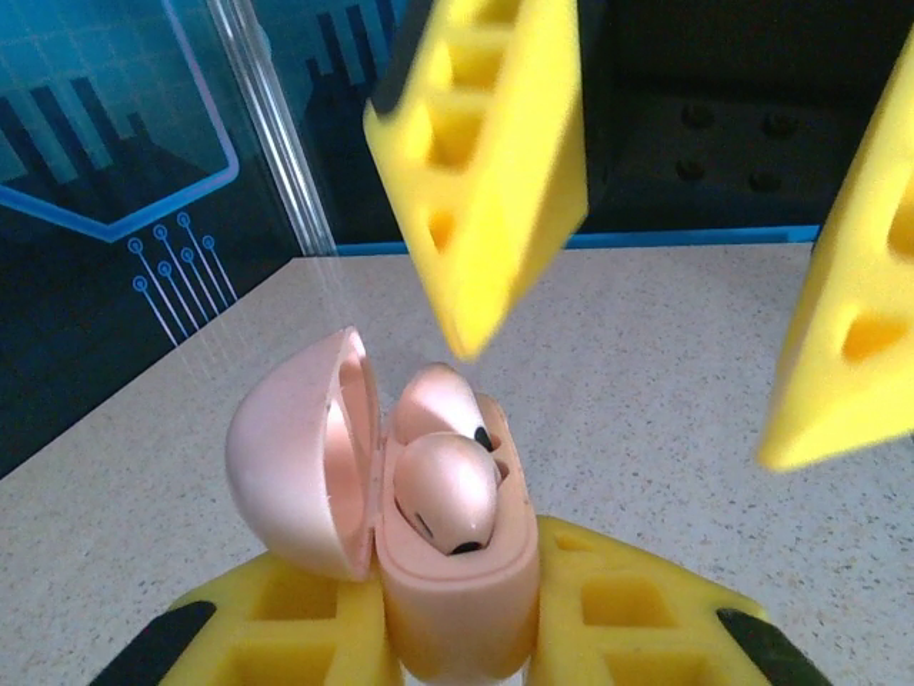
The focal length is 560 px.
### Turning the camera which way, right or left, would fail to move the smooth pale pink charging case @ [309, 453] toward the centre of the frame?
Right

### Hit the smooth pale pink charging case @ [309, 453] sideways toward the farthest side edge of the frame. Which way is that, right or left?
Right

